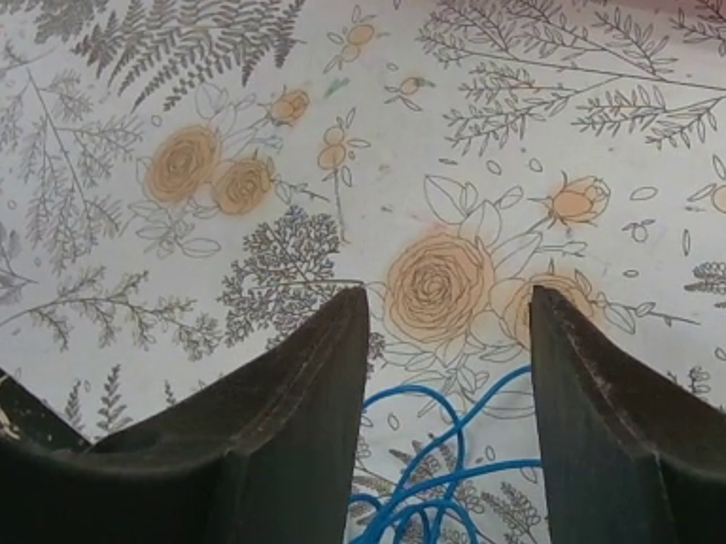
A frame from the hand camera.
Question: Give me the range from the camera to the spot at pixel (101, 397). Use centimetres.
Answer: 30.8 cm.

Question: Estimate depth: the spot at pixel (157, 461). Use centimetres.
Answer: Maybe 6.8 cm.

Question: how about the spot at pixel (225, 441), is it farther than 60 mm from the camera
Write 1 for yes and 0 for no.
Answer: 1

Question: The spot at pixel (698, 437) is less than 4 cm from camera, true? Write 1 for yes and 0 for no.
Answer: 0

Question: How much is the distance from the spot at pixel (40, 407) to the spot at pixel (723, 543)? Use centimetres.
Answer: I'd say 33.0 cm.

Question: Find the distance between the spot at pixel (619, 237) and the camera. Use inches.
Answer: That's 8.9 in.

